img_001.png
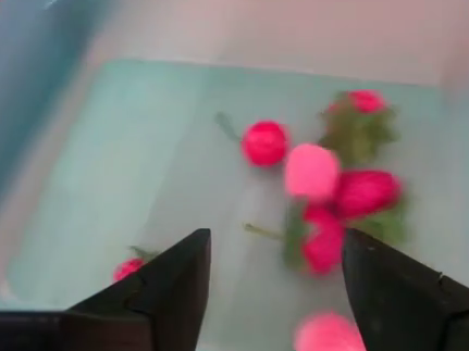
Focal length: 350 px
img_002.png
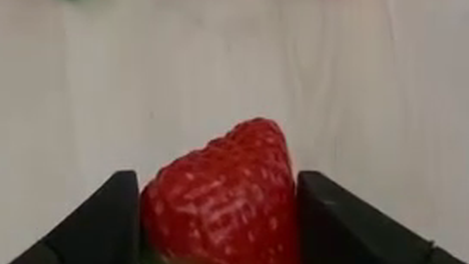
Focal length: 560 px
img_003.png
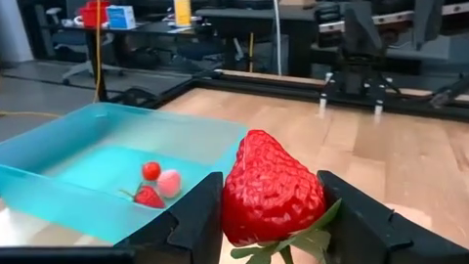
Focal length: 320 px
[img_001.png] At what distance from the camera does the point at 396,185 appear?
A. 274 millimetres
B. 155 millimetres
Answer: B. 155 millimetres
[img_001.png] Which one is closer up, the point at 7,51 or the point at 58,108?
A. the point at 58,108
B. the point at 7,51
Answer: B. the point at 7,51
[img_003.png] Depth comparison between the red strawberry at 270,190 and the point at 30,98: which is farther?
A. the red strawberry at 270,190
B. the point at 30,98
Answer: B. the point at 30,98
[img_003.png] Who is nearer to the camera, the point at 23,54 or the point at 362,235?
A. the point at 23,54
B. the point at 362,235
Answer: B. the point at 362,235
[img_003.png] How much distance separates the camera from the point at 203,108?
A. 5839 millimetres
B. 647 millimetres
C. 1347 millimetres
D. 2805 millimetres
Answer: B. 647 millimetres
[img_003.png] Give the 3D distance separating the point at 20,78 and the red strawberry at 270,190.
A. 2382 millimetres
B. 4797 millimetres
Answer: B. 4797 millimetres
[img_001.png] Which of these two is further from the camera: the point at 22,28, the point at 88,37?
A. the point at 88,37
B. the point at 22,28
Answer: A. the point at 88,37
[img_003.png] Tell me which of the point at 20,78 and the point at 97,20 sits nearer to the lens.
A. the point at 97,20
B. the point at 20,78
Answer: A. the point at 97,20
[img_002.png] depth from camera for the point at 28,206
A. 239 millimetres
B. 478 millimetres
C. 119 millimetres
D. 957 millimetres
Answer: A. 239 millimetres
